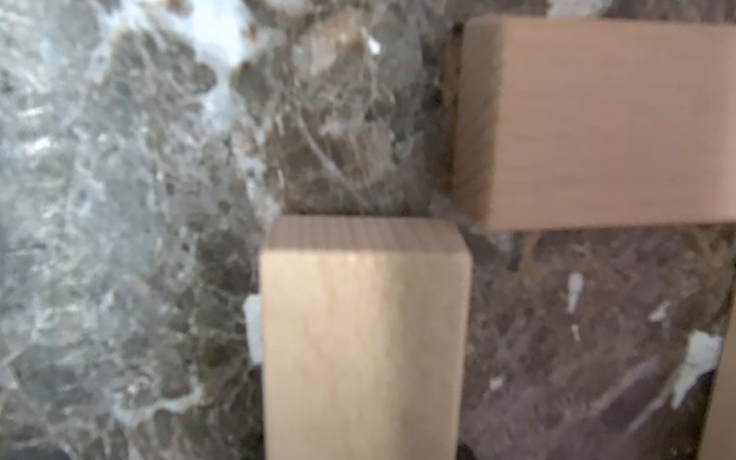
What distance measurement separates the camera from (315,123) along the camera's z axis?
81 millimetres

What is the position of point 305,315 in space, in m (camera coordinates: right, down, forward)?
(-0.009, 0.011, 0.075)

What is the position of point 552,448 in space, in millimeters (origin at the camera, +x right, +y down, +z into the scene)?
(39, 43, 113)

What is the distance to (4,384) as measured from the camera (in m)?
0.085

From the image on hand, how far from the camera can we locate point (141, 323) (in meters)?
0.087

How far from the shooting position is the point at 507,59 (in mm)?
69

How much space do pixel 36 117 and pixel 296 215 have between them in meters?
0.041

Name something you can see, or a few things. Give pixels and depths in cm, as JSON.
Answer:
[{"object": "building block", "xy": [362, 344], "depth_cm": 7.7}]

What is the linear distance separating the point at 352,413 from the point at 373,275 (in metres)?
0.021

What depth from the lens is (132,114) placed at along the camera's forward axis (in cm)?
7.5

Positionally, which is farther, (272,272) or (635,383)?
(635,383)

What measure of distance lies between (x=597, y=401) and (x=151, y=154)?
99 mm

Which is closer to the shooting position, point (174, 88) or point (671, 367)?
point (174, 88)

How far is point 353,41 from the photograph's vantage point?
7.8 centimetres

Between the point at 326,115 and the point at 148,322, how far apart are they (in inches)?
1.74

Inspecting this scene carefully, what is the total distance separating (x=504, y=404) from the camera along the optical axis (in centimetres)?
10.7

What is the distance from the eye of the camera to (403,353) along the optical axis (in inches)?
3.09
